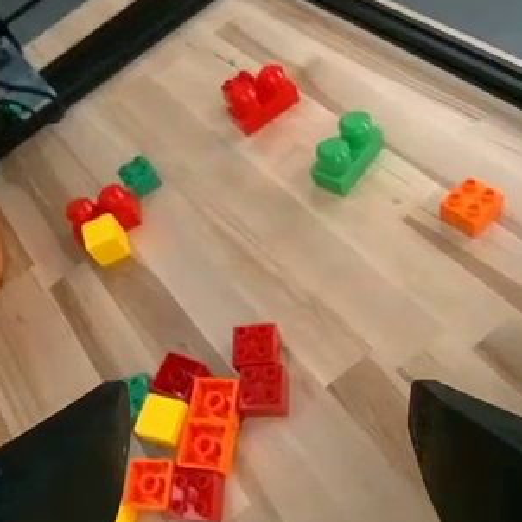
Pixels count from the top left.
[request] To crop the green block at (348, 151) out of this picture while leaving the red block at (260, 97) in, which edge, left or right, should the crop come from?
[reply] Right.
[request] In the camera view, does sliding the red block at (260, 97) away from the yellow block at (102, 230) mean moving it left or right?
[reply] Right.
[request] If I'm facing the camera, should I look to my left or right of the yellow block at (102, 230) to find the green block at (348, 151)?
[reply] Left.
